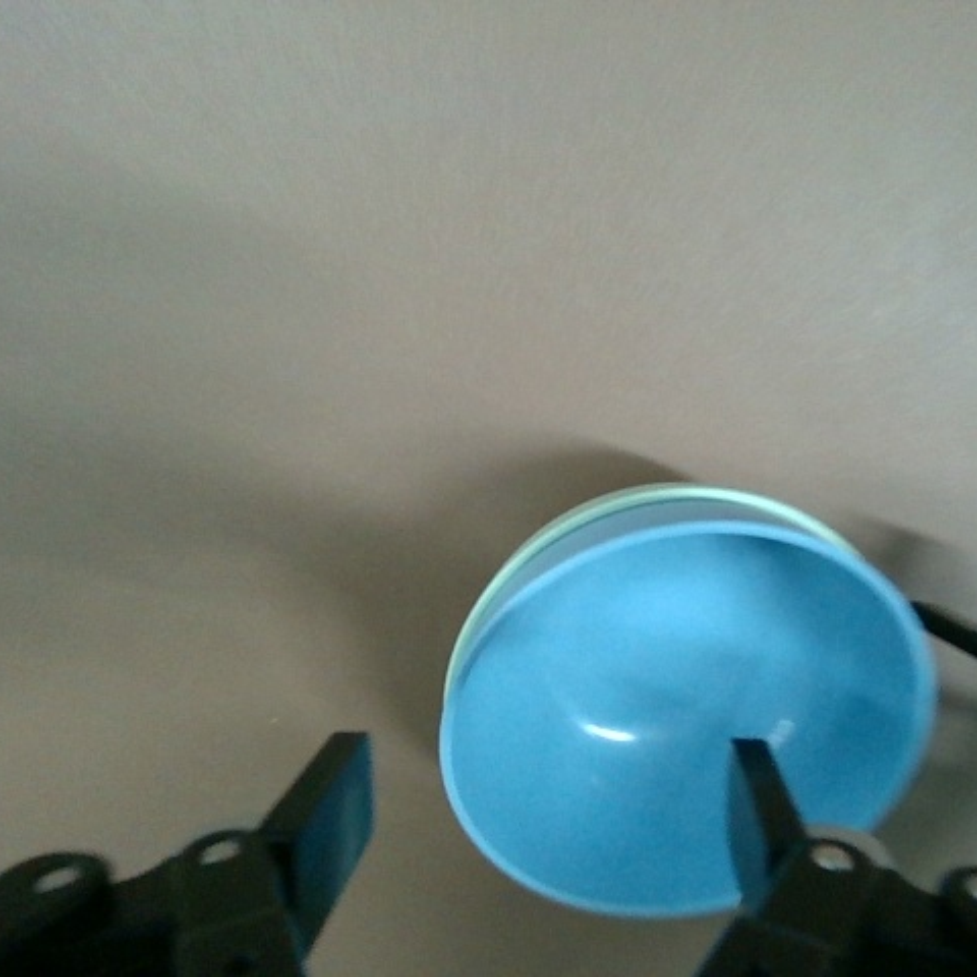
| forward distance from the fingertips along the gripper's pointing direction to the round pale sage-green bowl seen at (552,554) (cm) | 2.9 |
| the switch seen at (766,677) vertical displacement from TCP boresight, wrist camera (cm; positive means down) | Not in this picture. |
